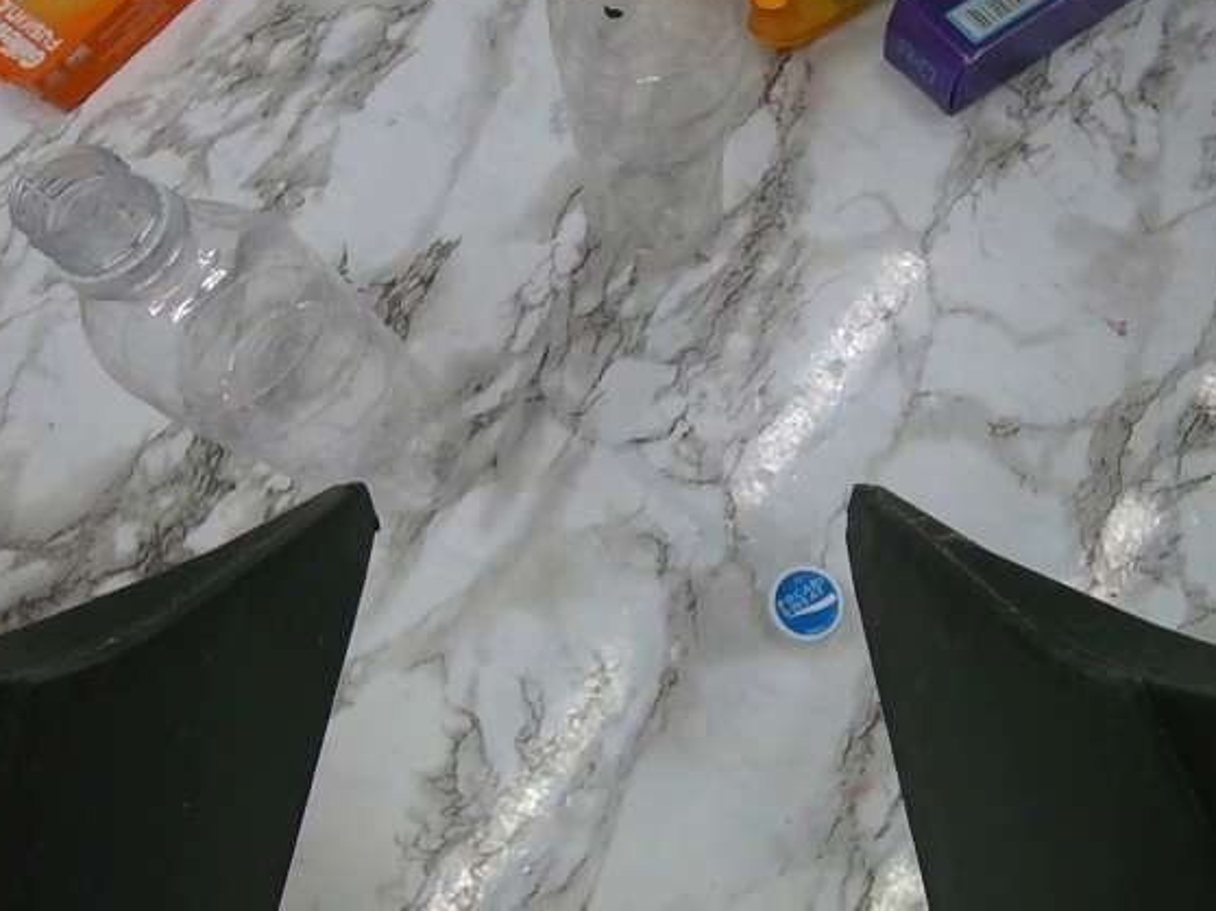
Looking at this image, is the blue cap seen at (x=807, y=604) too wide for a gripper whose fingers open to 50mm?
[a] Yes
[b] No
b
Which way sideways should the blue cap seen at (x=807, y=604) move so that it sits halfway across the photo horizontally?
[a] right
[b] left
b
